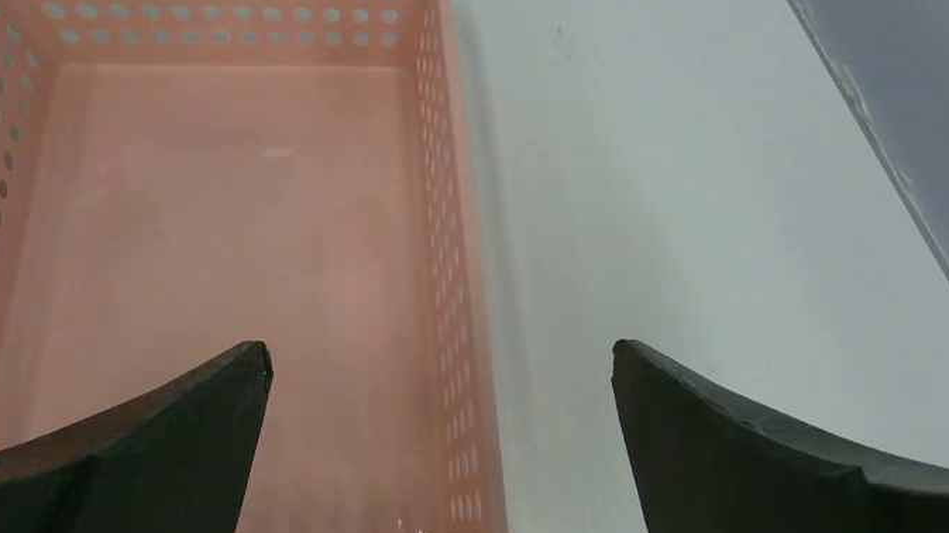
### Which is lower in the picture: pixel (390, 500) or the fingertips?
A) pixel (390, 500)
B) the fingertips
A

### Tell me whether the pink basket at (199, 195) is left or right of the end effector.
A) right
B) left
B

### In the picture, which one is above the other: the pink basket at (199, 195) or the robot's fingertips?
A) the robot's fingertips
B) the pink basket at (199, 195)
B

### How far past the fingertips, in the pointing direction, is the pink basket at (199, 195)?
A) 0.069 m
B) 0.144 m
B

